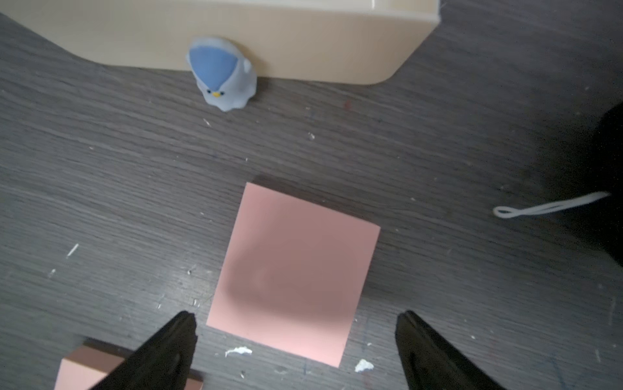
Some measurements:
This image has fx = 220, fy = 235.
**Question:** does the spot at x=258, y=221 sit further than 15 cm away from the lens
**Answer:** nope

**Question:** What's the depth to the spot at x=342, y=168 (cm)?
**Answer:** 12.6 cm.

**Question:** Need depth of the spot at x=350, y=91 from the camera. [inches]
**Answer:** The depth is 4.9 in.

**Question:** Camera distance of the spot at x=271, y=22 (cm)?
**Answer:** I'd say 8.1 cm.

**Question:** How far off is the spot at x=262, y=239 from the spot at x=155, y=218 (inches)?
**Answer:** About 2.6 in.

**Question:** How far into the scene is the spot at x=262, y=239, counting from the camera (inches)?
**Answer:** It's about 4.3 in away.

